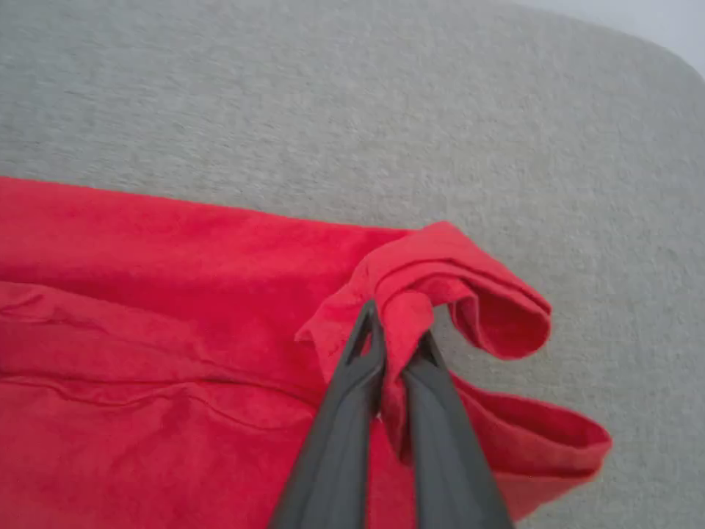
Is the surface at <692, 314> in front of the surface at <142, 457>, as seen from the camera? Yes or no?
No.
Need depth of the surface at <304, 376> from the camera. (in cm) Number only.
15.9
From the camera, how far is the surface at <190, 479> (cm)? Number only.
14.1
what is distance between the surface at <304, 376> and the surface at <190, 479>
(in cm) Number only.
5.5
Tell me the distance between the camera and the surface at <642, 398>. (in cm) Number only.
18.4
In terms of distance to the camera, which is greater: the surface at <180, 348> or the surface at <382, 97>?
surface at <382, 97>
